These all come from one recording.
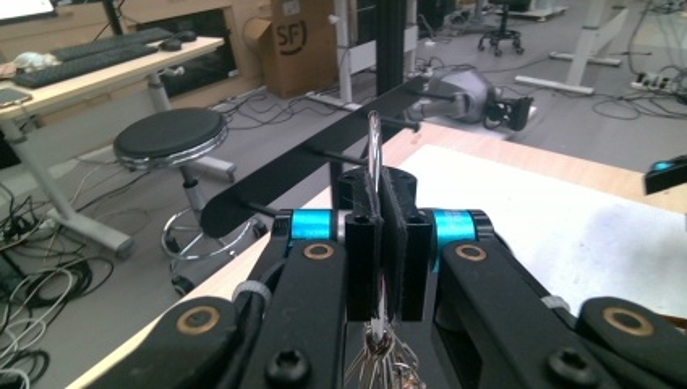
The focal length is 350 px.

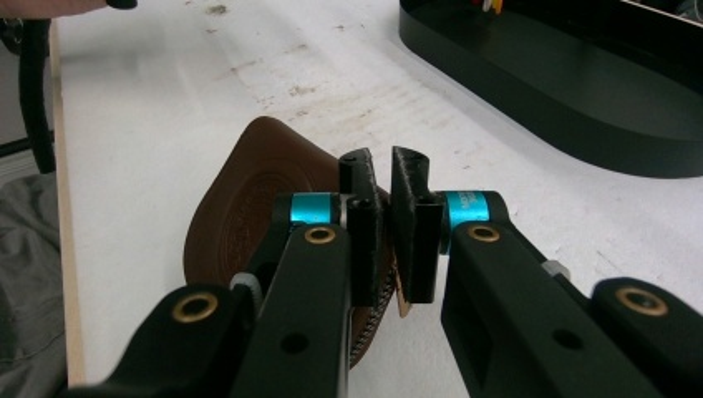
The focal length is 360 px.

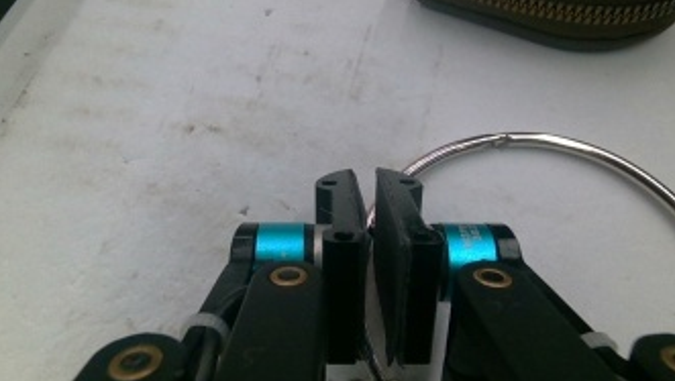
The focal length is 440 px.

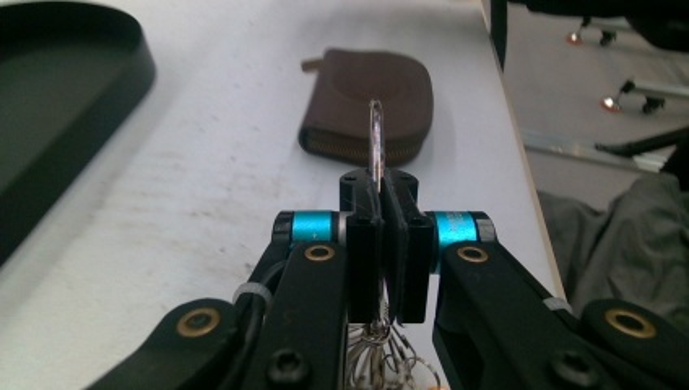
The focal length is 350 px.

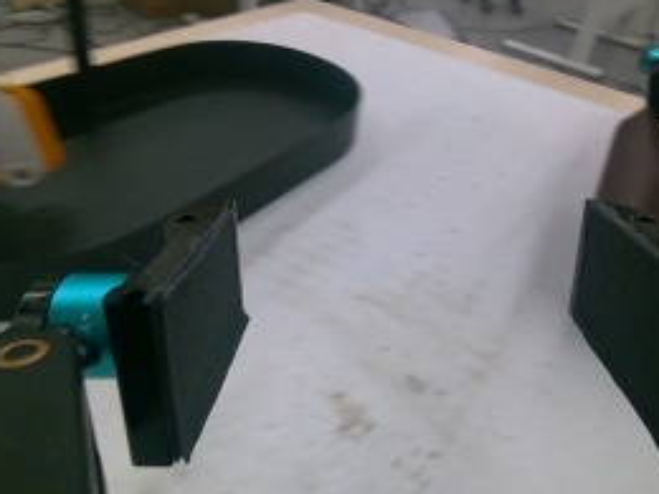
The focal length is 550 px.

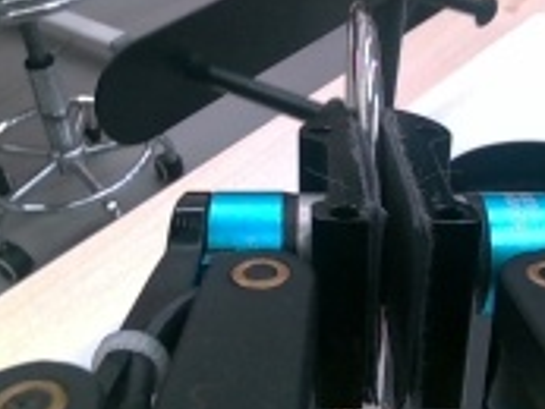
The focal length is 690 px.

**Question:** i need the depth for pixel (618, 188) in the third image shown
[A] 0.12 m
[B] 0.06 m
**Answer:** [A]

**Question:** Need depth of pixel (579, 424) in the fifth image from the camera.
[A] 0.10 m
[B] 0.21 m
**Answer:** [B]

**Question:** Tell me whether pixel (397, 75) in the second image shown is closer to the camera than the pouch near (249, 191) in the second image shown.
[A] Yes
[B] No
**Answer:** [B]

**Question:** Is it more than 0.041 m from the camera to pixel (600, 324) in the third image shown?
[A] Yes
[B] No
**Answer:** [A]

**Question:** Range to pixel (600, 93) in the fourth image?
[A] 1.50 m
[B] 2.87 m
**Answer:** [A]

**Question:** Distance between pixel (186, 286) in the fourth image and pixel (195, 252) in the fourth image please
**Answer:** 0.02 m.

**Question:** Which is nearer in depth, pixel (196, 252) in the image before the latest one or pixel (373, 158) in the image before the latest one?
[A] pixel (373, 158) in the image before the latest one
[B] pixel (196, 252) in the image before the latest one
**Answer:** [B]

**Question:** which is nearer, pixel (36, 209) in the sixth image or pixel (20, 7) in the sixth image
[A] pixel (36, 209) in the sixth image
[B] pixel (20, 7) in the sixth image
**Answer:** [B]

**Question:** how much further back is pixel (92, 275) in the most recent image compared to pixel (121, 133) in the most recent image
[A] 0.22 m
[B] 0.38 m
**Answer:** [A]

